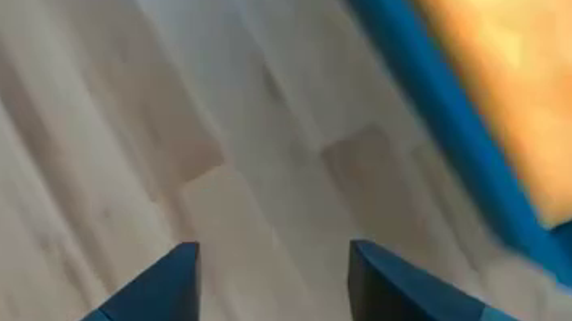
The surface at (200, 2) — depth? Looks like 279 mm.
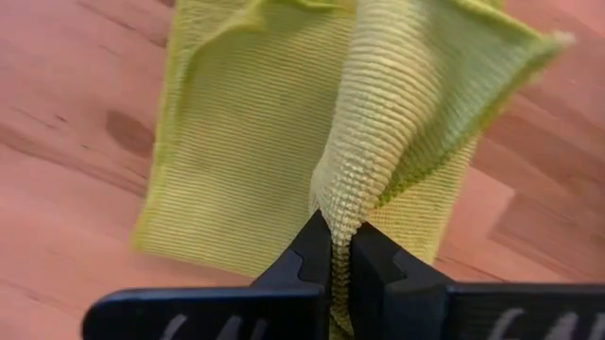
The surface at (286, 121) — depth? Looks like 156 mm.
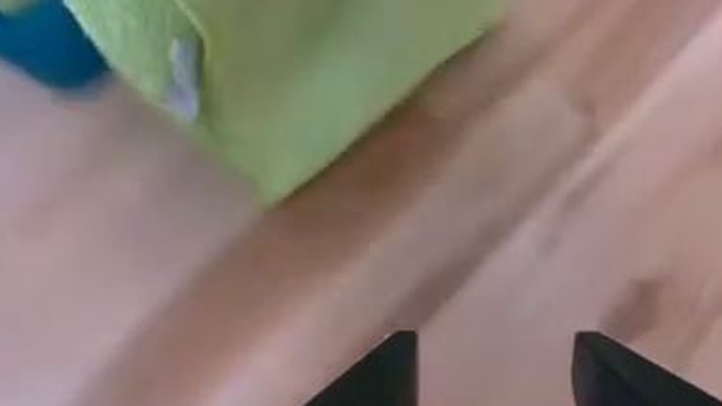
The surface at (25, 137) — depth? Looks like 288 mm.
